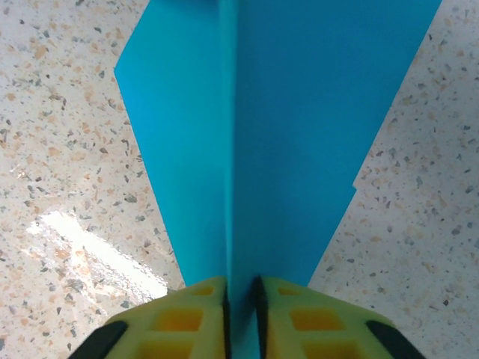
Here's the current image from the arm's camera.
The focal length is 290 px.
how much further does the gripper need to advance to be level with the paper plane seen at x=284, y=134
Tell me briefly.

It's 3.8 centimeters.

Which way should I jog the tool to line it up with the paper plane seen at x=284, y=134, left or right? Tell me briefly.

Hmm, right.

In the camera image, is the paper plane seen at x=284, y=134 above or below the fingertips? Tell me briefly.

In the camera image, the paper plane seen at x=284, y=134 is above the fingertips.

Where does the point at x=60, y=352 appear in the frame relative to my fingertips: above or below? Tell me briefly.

The point at x=60, y=352 appears below the fingertips in the frame.

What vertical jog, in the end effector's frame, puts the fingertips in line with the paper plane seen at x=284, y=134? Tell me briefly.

Go 4.0 centimeters up.

